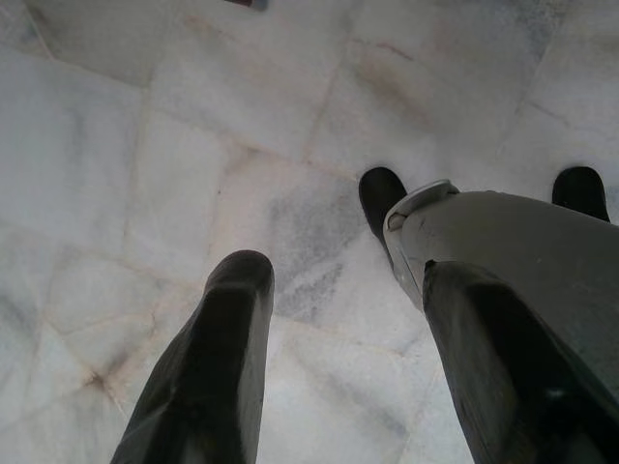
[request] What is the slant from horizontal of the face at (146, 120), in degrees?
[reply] 0 degrees
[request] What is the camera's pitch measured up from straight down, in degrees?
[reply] 9 degrees
